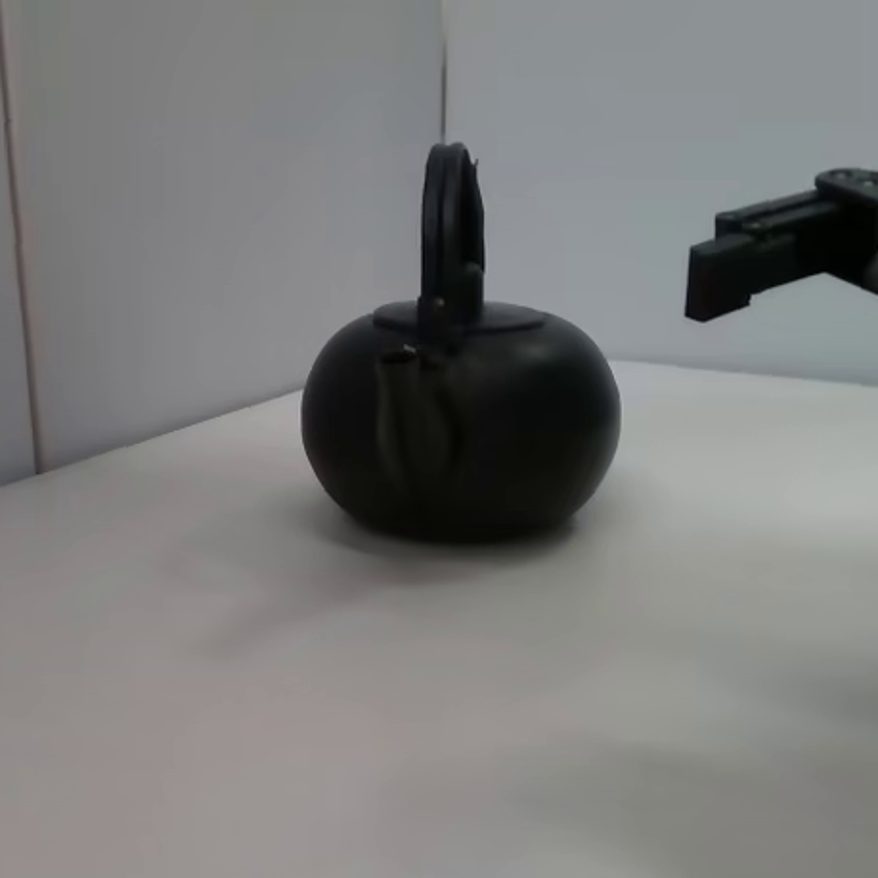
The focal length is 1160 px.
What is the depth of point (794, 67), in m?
0.735
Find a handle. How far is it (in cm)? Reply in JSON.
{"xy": [454, 215], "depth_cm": 45.7}
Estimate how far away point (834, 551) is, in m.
0.470
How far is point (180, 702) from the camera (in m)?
0.351
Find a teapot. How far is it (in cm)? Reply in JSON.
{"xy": [461, 416], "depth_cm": 44.0}
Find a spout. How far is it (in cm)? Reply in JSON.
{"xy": [416, 431], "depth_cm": 42.7}
